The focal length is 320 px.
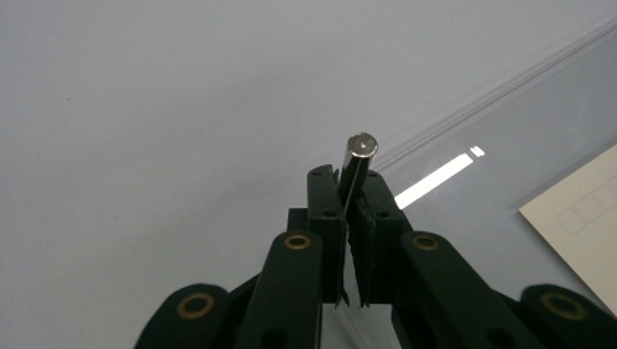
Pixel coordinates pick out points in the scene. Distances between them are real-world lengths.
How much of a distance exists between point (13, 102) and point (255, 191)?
135mm

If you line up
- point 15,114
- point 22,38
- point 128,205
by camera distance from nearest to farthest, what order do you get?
point 128,205 < point 15,114 < point 22,38

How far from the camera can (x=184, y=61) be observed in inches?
6.68

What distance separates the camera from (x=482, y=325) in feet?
0.160

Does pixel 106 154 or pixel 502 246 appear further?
pixel 106 154

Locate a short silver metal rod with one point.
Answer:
[357, 165]

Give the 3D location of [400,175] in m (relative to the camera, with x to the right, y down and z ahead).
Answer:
(0.038, 0.000, 0.132)

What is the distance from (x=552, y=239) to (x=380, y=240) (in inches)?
3.65

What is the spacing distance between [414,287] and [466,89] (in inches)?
5.10

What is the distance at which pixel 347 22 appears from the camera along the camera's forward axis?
0.598 ft

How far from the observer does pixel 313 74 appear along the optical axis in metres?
0.165

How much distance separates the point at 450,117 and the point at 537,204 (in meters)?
0.053

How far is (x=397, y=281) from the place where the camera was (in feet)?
0.251

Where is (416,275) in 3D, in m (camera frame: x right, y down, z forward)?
(0.022, 0.020, 0.063)

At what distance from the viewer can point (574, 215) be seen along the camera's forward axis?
0.129m

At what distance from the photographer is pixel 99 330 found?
0.112m

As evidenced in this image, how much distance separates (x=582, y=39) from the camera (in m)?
0.174

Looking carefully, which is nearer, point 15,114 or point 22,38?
point 15,114
